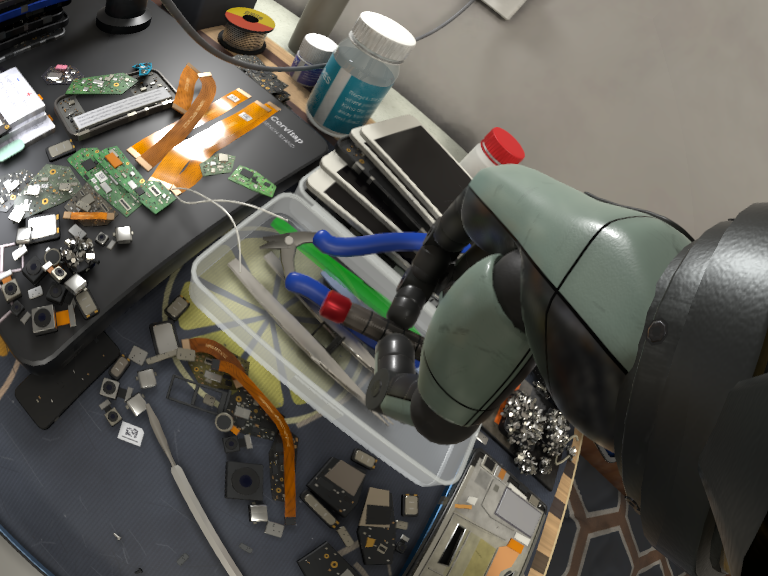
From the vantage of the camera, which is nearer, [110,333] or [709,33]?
[110,333]

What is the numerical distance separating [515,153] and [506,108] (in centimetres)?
10.9

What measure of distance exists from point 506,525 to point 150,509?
0.212 m

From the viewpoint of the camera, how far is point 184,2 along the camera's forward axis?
0.296m

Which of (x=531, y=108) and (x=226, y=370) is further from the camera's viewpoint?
(x=531, y=108)

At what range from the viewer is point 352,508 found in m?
0.189

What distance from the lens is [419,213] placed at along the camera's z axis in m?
0.276

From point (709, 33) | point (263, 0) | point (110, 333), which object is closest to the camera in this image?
point (110, 333)

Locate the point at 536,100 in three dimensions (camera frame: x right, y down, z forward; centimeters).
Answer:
(17.7, -21.8, 40.5)

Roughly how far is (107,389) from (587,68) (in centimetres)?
50.0

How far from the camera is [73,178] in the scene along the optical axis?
0.548 feet

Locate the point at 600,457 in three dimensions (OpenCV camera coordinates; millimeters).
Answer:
(445, 348, 683)

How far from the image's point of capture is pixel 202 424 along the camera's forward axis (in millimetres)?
176

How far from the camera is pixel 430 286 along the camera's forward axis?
179 millimetres

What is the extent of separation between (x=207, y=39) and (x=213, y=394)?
344 mm

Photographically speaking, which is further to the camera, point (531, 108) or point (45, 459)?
point (531, 108)

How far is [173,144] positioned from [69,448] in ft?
0.597

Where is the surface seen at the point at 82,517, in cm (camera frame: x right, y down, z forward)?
(-13.7, 10.4, 12.2)

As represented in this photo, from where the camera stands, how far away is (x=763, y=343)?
0.093 feet

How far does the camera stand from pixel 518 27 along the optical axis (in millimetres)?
360

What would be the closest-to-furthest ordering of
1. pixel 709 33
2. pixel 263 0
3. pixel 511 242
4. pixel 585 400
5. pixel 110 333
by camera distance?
pixel 585 400
pixel 511 242
pixel 110 333
pixel 709 33
pixel 263 0

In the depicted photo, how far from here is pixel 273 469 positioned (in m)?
0.181

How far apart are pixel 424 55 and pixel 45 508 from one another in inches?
21.33
